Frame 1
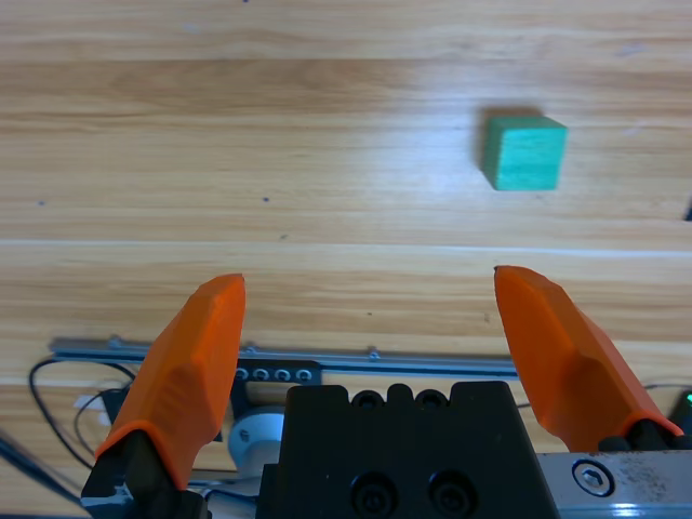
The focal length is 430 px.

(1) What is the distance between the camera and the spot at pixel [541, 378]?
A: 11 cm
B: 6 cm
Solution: A
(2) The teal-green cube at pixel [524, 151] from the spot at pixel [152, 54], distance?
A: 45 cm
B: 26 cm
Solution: B
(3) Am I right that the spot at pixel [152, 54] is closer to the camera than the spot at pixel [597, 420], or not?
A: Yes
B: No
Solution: B
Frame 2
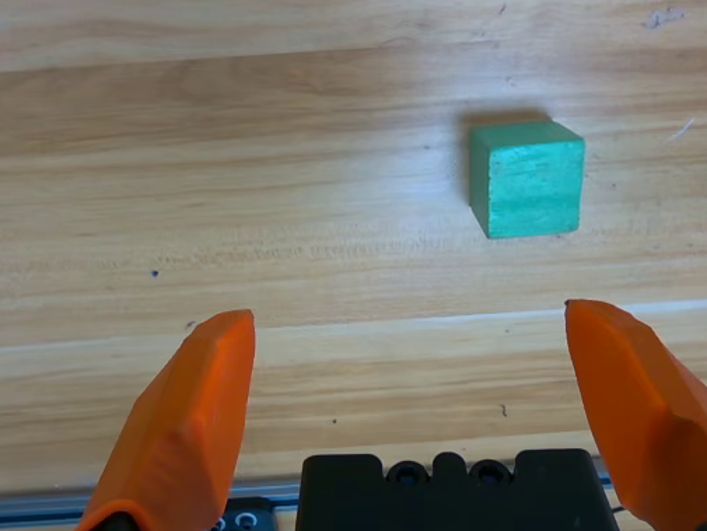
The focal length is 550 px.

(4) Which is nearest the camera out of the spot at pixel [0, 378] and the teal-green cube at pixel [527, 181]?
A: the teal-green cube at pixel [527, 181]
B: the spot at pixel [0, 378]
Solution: A
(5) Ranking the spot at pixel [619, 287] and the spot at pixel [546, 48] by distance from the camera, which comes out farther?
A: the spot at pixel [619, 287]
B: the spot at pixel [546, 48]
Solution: A
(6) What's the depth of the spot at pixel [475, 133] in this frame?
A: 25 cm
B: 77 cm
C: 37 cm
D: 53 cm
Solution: A
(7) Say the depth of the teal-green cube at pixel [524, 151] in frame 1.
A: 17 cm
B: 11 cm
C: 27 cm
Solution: C
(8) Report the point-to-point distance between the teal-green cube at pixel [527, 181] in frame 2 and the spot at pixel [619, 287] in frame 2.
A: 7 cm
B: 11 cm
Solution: B
